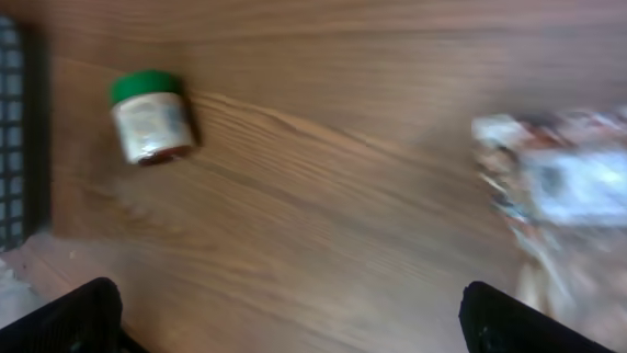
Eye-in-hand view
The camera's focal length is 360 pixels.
### Say how the jaws should travel, in their own frame, to arrive at the green lid. Give it in meters. Leave out the unit. Count right and down and forward as positive.
(-0.144, -0.003, 0.281)

### Based on this wrist cam shot, is the green-lidded jar left of where the TCP is now? Return a boolean.
True

### tcp to the green-lidded jar along the approach axis, how far
Give it in meters. Leave out the unit.
0.261

